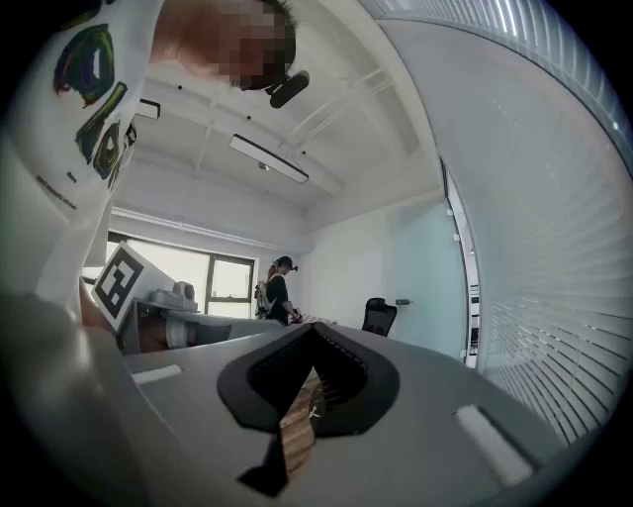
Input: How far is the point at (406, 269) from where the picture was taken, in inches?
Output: About 77.1 in.
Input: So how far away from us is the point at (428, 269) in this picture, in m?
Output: About 1.731 m.
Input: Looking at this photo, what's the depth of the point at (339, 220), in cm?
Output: About 314.6 cm.
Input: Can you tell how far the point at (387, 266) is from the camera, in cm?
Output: About 218.0 cm.
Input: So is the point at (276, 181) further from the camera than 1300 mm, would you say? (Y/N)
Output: Y.
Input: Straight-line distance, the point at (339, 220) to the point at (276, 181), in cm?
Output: About 162.8 cm.
